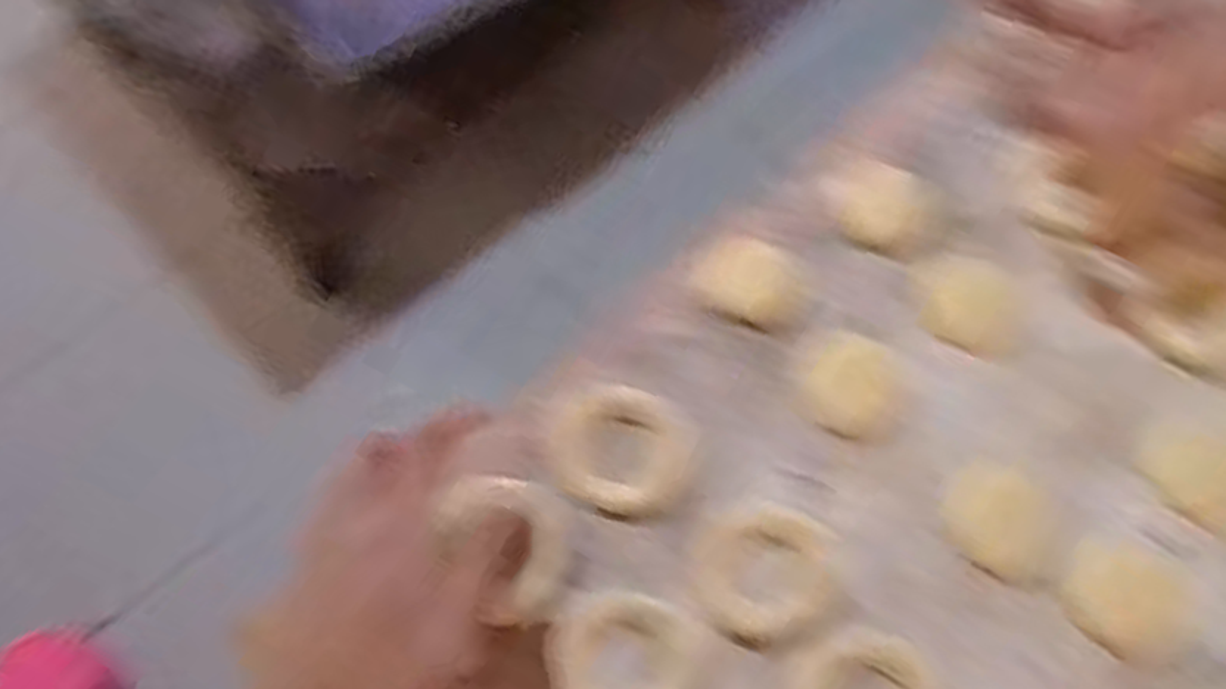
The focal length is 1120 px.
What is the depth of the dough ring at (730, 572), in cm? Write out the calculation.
Edges: (692, 575), (838, 575)
True size ≈ 7.2 cm
Apparent size = 838 - 692 = 146 px
Distance = focal length · true size / apparent size = 1120 · 7.2 / 146 = 55.2 cm
